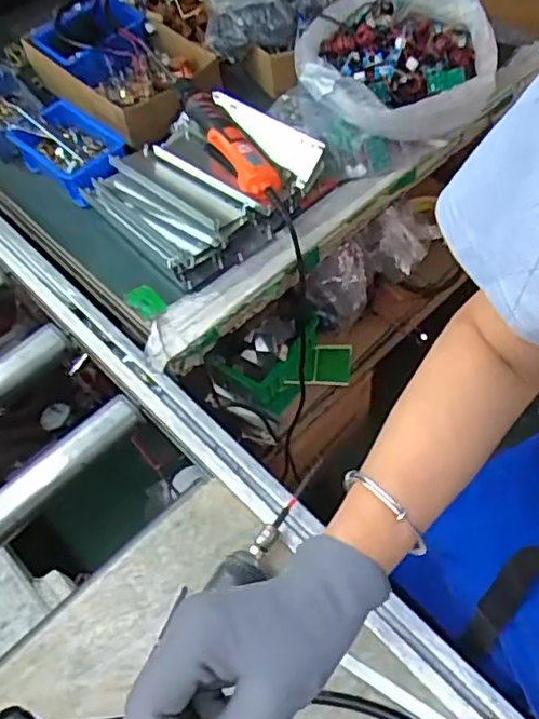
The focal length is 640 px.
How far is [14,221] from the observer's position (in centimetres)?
89.7

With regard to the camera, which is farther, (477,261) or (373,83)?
(373,83)

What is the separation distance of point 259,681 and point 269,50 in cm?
87.8

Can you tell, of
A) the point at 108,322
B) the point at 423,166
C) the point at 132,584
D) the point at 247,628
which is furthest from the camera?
the point at 423,166

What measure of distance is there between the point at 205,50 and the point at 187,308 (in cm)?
44.5

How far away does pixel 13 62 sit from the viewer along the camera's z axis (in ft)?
3.537

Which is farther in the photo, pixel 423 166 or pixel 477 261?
pixel 423 166

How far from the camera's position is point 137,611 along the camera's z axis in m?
0.610

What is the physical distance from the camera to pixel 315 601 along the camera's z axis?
0.317m

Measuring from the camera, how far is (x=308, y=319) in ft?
3.692

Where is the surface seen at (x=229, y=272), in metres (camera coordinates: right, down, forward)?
(-0.048, -0.105, 0.782)

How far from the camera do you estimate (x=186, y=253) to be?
75.6 centimetres

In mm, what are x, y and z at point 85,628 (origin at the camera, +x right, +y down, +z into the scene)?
(-171, 252, 610)

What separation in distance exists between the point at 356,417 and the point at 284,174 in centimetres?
65.3

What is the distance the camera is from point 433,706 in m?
0.538

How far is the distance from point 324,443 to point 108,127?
2.307 feet

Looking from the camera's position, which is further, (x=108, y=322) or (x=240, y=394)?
(x=240, y=394)

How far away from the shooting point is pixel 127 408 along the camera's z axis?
0.750 metres

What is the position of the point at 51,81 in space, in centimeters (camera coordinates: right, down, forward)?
(-32.4, -41.4, 98.2)

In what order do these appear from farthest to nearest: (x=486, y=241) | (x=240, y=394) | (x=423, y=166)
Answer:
(x=240, y=394) > (x=423, y=166) > (x=486, y=241)

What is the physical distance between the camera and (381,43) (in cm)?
88.3

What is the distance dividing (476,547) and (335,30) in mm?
719

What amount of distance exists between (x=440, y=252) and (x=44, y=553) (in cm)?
114.8
